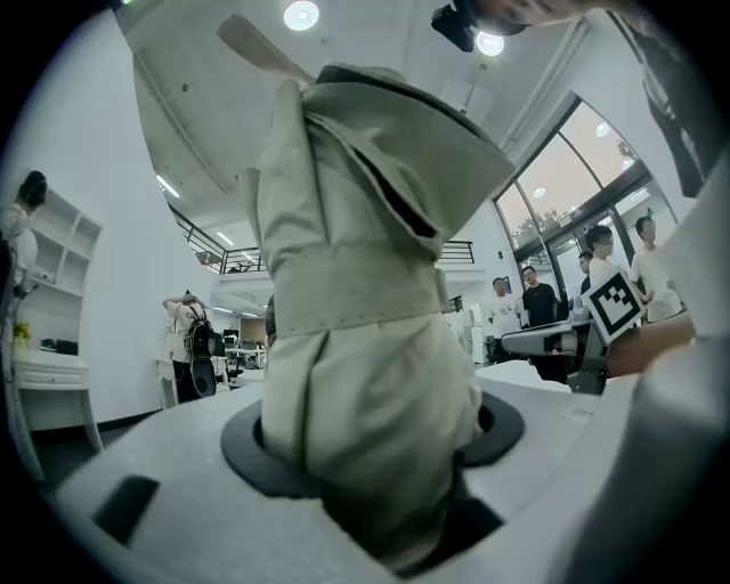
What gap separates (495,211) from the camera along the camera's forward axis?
3.928 metres

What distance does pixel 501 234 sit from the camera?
3.756 meters

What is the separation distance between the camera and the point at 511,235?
3.710 metres

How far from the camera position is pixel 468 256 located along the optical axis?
5043 millimetres

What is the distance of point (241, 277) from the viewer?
3795 mm

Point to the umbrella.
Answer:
(366, 321)

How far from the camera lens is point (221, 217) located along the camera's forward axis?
445.9cm

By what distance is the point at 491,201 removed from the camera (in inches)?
158.01

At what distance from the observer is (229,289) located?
3.772 meters
